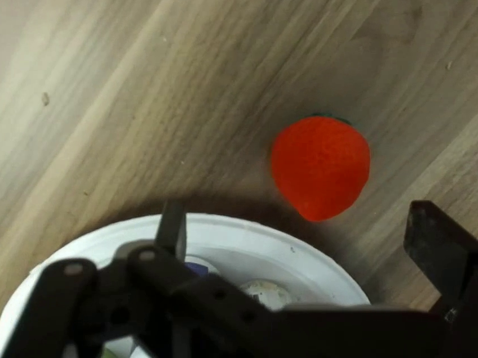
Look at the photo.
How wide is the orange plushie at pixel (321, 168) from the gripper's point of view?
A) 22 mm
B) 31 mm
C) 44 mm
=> C
